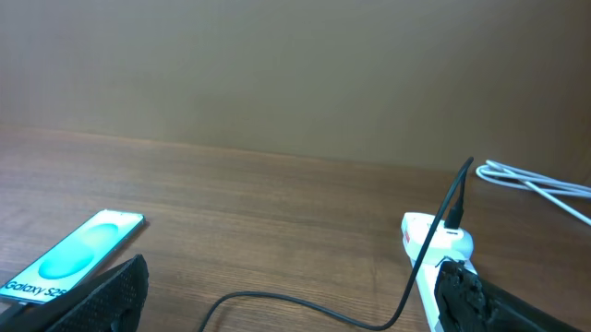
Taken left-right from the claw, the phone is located 24 centimetres to the left.
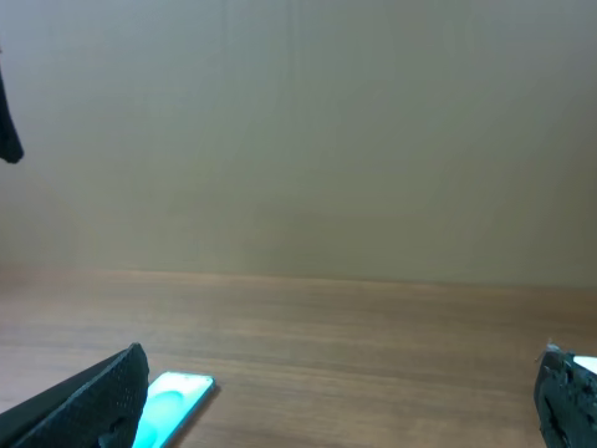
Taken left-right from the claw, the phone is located 17 centimetres to the left.
